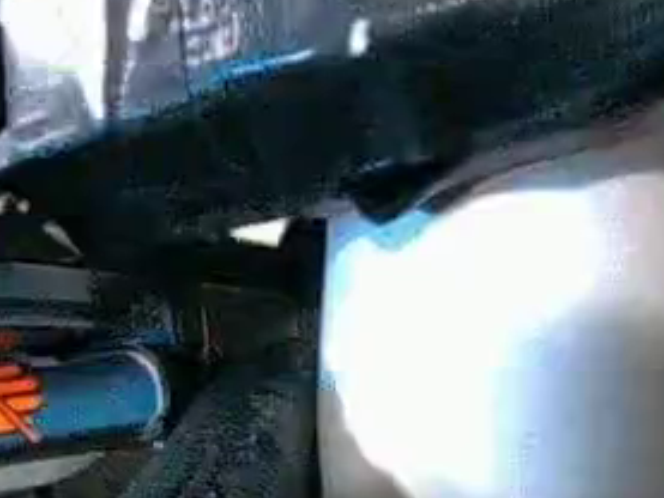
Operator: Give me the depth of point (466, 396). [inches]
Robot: 3.5 in
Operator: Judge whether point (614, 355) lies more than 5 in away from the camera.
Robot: no
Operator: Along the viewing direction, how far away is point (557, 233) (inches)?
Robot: 3.5 in
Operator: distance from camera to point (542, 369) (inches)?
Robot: 3.4 in
